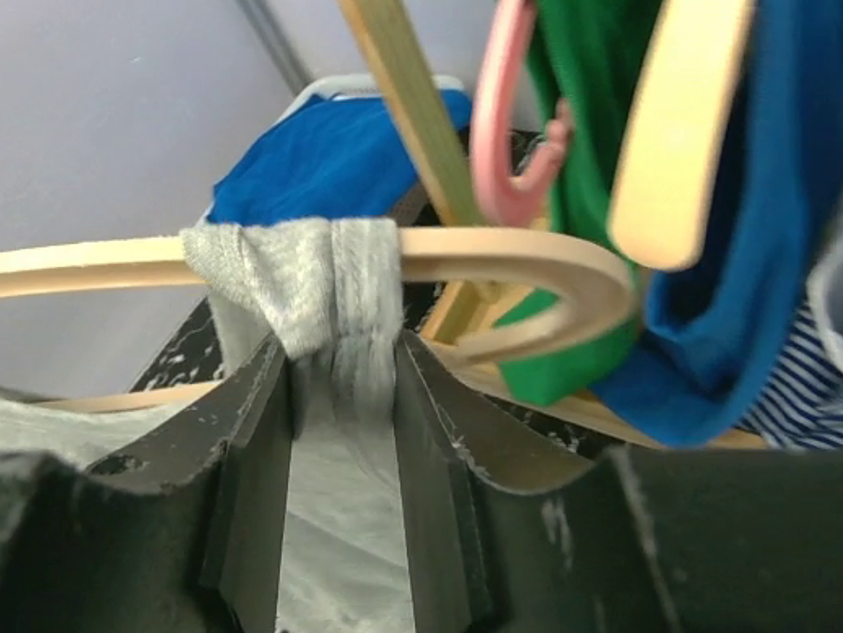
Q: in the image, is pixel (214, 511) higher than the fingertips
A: No.
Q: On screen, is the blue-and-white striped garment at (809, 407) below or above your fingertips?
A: In the frame, the blue-and-white striped garment at (809, 407) is below the fingertips.
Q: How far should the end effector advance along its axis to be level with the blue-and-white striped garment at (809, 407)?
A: The approach depth from the fingertips to the blue-and-white striped garment at (809, 407) is about 0.120 m.
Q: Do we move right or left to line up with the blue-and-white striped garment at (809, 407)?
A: To bring the tool in line with the blue-and-white striped garment at (809, 407), nudge it right.
